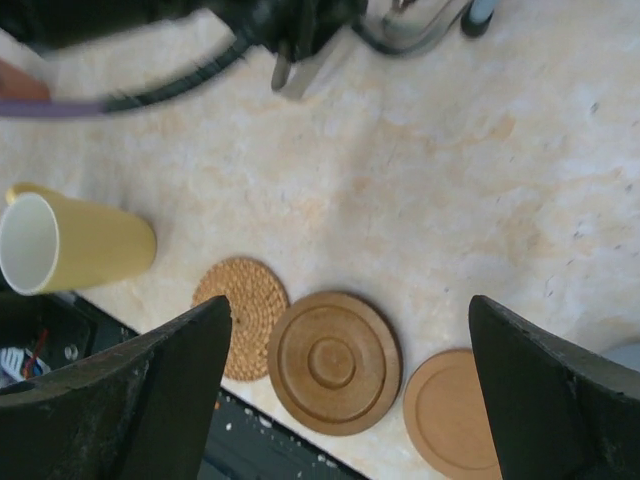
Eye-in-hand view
Query: Quick one: left or right to line the gripper up with the yellow cup?
Result: left
Query: Is rightward gripper motion going to take it away from the wooden coaster at (335, 360)?
Result: yep
Query: If the camera-carrying gripper advances 320 millimeters, do the fingertips stop short of the point even with the yellow cup?
Result: nope
